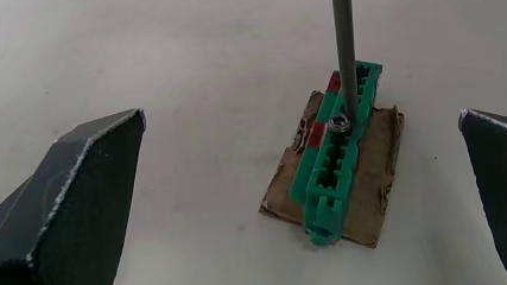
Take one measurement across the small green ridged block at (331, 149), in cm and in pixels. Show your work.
Physical span ≈ 1.2 cm
Edges: (306, 144), (357, 156)
Span in pixels = √((357 − 306)² + (156 − 144)²) = 52 px
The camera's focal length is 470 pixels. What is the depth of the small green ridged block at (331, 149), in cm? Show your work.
Depth = focal length × physical span ÷ span in pixels = 470 × 1.2 ÷ 52 = 10.8 cm
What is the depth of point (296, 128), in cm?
12.7
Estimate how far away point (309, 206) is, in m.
0.098
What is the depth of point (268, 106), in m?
0.133
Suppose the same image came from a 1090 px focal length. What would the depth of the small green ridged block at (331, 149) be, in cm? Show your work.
Depth = focal length × physical span ÷ span in pixels = 1090 × 1.2 ÷ 52 = 25.2 cm
